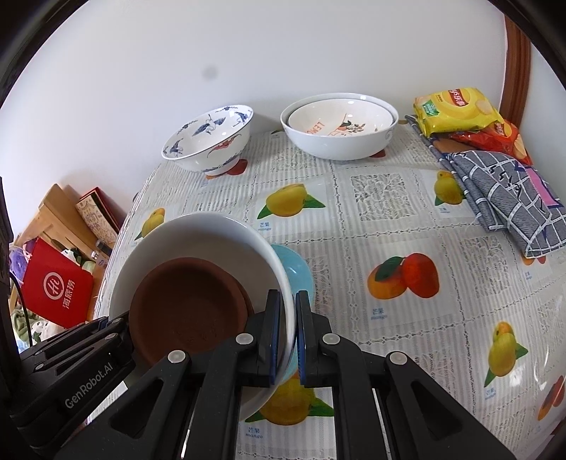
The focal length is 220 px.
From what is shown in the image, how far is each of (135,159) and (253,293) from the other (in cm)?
58.3

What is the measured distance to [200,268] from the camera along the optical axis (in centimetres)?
11.7

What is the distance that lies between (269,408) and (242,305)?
13.5 cm

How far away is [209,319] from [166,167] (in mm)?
467

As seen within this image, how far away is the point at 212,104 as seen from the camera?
38.2cm

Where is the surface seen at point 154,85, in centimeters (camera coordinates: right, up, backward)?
(-29.0, 34.1, -31.9)

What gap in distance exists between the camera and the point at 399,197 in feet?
0.869

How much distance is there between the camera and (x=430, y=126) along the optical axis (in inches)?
11.43

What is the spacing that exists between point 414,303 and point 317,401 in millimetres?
133

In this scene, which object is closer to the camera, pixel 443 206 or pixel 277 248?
pixel 277 248

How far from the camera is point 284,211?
0.282 m

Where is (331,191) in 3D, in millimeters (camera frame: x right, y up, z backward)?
(59, 66, -282)

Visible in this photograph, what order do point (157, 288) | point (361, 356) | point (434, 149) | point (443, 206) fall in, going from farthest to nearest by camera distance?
point (434, 149), point (443, 206), point (157, 288), point (361, 356)

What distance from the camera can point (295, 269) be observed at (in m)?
0.200

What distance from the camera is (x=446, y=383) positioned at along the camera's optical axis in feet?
0.437

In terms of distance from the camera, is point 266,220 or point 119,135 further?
point 119,135

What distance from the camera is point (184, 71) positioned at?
30.8cm
